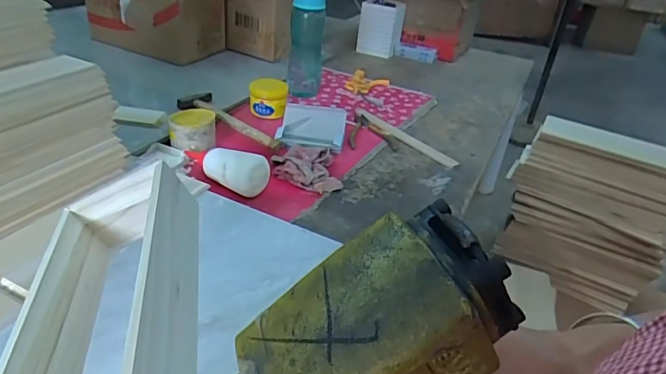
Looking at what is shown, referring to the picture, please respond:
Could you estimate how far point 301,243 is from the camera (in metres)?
0.601

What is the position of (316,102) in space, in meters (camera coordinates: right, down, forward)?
(-0.038, -0.198, 1.092)

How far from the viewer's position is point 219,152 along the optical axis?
718 millimetres

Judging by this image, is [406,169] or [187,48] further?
[187,48]

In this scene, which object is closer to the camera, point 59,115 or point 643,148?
point 59,115

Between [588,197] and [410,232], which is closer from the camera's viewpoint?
[410,232]

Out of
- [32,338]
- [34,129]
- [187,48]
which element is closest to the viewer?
[32,338]

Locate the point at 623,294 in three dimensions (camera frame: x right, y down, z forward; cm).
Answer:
(59.2, 21.9, 95.3)

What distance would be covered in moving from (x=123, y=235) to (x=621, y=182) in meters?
0.854

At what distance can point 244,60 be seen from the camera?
1293 mm

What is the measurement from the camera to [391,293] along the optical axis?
165 millimetres

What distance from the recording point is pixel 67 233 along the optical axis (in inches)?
15.47

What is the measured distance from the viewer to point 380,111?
1065 millimetres

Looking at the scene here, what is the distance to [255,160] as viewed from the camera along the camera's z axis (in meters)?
0.690

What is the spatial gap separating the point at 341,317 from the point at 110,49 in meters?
1.319

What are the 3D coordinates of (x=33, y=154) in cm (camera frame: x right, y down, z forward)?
(-36.7, -4.0, 57.2)

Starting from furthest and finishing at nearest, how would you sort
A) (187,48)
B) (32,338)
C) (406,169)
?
(187,48) → (406,169) → (32,338)

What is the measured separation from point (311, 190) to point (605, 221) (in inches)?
23.36

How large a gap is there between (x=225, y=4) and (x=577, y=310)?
1.133m

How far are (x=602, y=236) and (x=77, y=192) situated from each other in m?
0.934

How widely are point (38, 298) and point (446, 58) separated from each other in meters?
1.398

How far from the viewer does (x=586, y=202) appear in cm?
90.8

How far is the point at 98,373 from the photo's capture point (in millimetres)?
416
